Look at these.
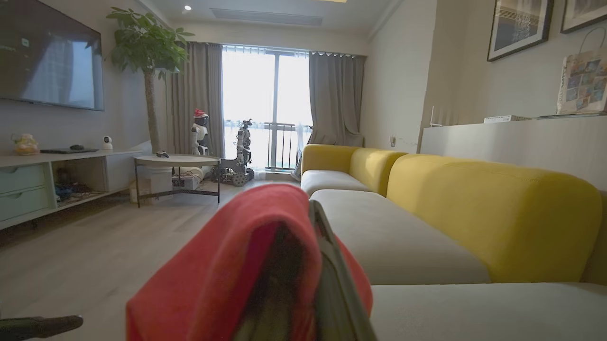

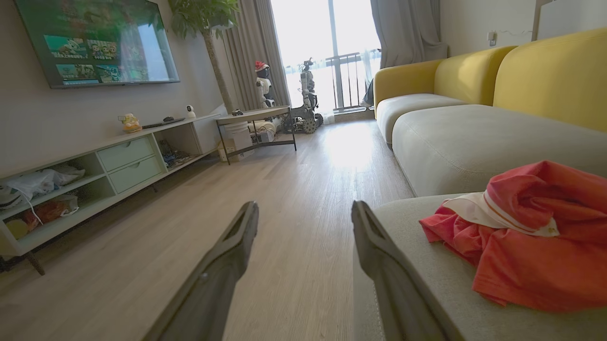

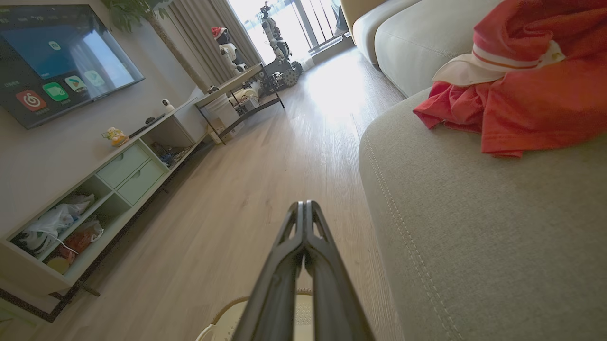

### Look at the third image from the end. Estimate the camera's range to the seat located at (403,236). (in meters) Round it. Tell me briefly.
About 0.9 metres from the camera.

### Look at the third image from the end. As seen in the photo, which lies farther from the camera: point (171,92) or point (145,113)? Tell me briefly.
point (171,92)

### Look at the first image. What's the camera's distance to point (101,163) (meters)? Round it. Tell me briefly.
Its depth is about 1.9 metres.

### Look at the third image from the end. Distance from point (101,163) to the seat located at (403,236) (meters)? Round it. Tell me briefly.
approx 2.2 metres

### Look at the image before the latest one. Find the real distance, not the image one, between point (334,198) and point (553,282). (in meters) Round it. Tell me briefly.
1.1 metres or so.

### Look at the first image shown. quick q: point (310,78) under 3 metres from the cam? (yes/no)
No

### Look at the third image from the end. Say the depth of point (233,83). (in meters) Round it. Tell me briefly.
Approximately 3.7 metres.

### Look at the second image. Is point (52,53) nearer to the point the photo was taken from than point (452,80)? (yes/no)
Yes

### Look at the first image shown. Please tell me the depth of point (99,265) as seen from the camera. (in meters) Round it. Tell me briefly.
1.2 metres.

